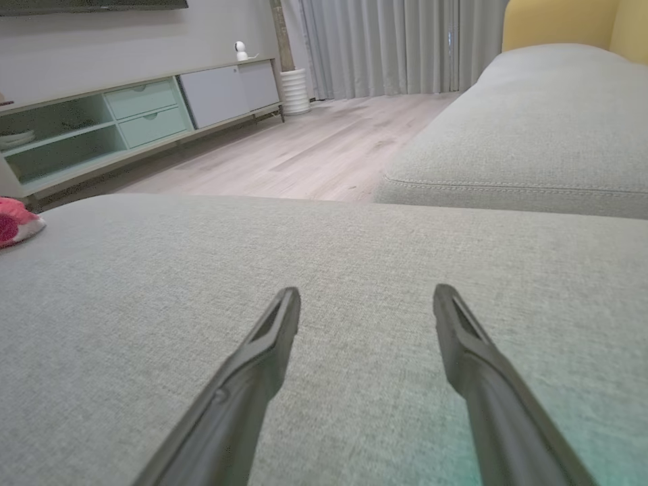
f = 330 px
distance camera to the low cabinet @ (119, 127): 190.4 centimeters
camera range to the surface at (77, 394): 14.5 centimeters
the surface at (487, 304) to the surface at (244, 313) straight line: 11.6 centimeters
